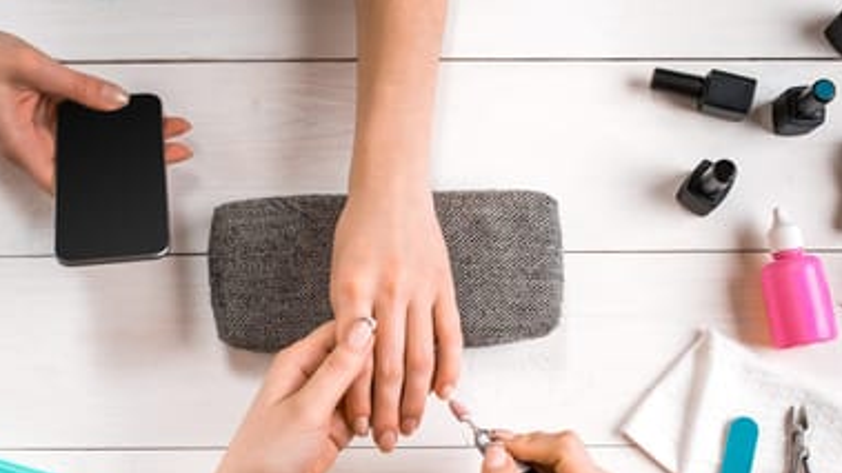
Prompt: Give the true size of the grey fabric hand rest @ x=298, y=267 along its longest axis. Use centimetres. Number only.
Response: 22.1

Prompt: How far does the camera sit from the grey fabric hand rest @ x=298, y=267? Use centimetres. Number only.
Response: 94.7

